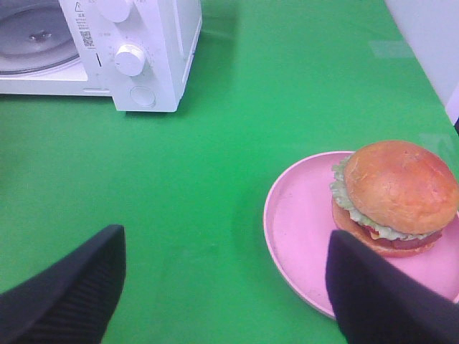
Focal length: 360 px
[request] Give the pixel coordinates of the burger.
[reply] column 394, row 196
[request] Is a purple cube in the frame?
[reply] No.
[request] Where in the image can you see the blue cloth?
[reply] Not in this picture.
